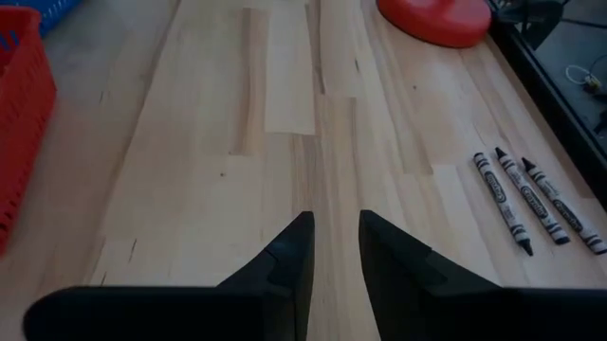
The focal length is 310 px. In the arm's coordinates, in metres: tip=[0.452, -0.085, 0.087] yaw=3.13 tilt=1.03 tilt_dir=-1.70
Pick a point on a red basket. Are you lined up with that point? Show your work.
Red basket: pixel (28, 90)
Where the gripper would land if it went straight down: (295, 295)
Error right in the picture ≈ -0.167 m
Error up in the picture ≈ 0.093 m
Picture right, in the arm's axes = (cos(yaw), sin(yaw)) = (cos(3.13), sin(3.13)) = (-1.000, 0.012)
Picture up, in the arm's axes = (-sin(yaw), cos(yaw)) = (-0.012, -1.000)
Move = error right × picture right + error up × picture up = -0.167 × (-1.000, 0.012) + 0.093 × (-0.012, -1.000) = (0.166, -0.095) m
New position = tip + move = (0.452, -0.085) + (0.166, -0.095) = (0.618, -0.180) m
Length of the move = √(0.166² + (-0.095)²) = 0.191 m
Lined up (within 0.02 m)? 0.191 ≥ 0.02, so no
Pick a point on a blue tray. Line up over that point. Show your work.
Blue tray: pixel (51, 18)
Where the gripper would land if it went straight down: (295, 295)
Error right in the picture ≈ -0.213 m
Error up in the picture ≈ 0.201 m
Picture right, in the arm's axes = (cos(yaw), sin(yaw)) = (cos(3.13), sin(3.13)) = (-1.000, 0.012)
Picture up, in the arm's axes = (-sin(yaw), cos(yaw)) = (-0.012, -1.000)
Move = error right × picture right + error up × picture up = -0.213 × (-1.000, 0.012) + 0.201 × (-0.012, -1.000) = (0.211, -0.204) m
New position = tip + move = (0.452, -0.085) + (0.211, -0.204) = (0.663, -0.289) m
Length of the move = √(0.211² + (-0.204)²) = 0.293 m
Lined up before the move (within 0.02 m)? 0.293 ≥ 0.02, so no
